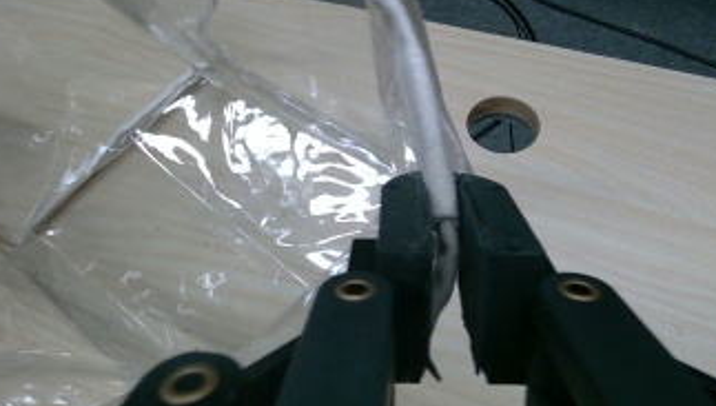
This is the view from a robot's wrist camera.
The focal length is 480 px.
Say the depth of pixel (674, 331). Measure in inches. Roughly 9.6 in from the viewpoint.
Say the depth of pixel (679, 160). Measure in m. Roughly 0.290 m.
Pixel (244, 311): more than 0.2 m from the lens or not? yes
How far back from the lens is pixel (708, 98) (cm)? About 30.9 cm from the camera.
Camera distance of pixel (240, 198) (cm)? That's 32.8 cm.
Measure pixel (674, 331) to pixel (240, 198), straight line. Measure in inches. It's about 10.6 in.
